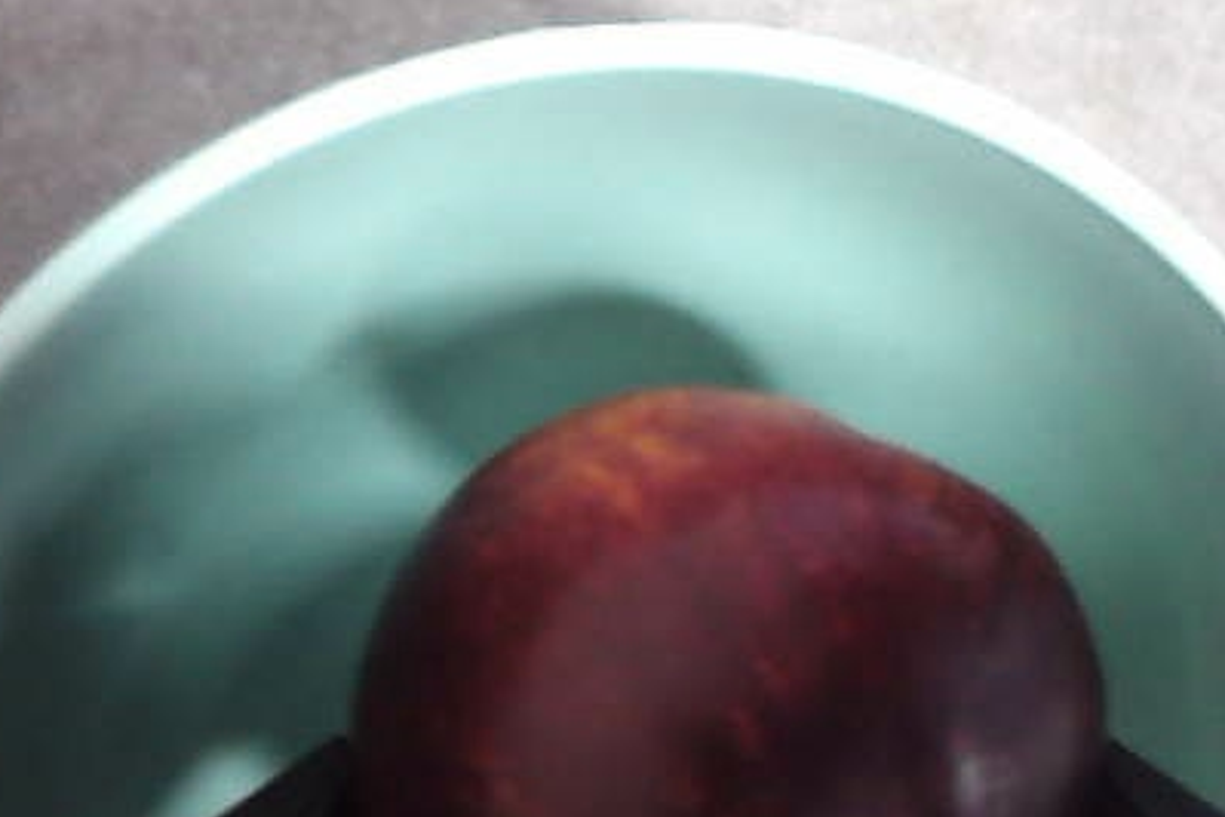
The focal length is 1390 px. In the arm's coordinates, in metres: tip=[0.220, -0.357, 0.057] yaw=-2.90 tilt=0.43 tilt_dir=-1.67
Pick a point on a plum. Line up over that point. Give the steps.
Plum: at (729, 772)
Spot straight below the gripper: (725, 770)
Error right in the picture ≈ -0.006 m
Error up in the picture ≈ 0.007 m
Picture right, in the arm's axes = (cos(yaw), sin(yaw)) = (cos(-2.90), sin(-2.90)) = (-0.971, -0.239)
Picture up, in the arm's axes = (-sin(yaw), cos(yaw)) = (0.239, -0.971)
Move = error right × picture right + error up × picture up = -0.006 × (-0.971, -0.239) + 0.007 × (0.239, -0.971) = (0.007, -0.005) m
New position = tip + move = (0.220, -0.357) + (0.007, -0.005) = (0.227, -0.362) m
Length of the move = √(0.007² + (-0.005)²) = 0.009 m
Lined up before the move (within 0.02 m)? 0.009 < 0.02, so yes
